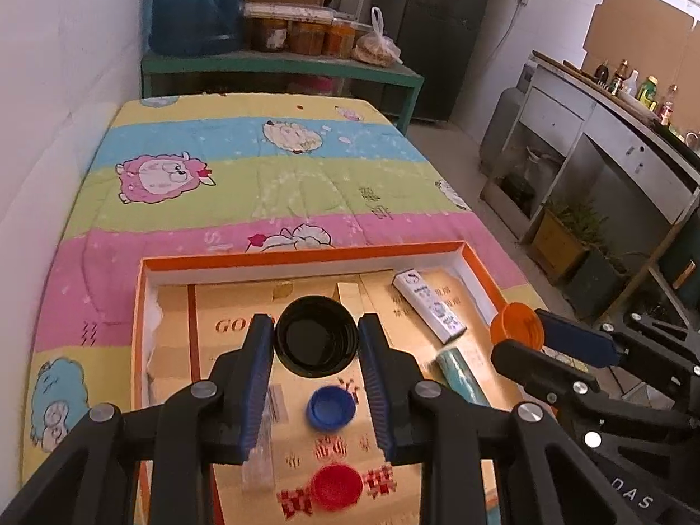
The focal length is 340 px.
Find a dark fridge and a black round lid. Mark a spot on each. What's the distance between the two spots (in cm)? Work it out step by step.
Dark fridge: pixel (439, 6), depth ≈ 156.2 cm
Black round lid: pixel (316, 335), depth ≈ 12.3 cm
Offset in the image plane ≈ 151.5 cm
Depth offset = 156.2 − 12.3 = 143.9 cm
Total distance = √(offset in the image plane² + depth offset²) = √(151.5² + 143.9²) = 208.9 cm
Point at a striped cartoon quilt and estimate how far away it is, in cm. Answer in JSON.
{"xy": [232, 180], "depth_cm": 38.9}
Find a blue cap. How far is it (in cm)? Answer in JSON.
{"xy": [331, 407], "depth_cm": 20.1}
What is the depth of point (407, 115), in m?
1.027
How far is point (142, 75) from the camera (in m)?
0.721
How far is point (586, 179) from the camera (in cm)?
109.7
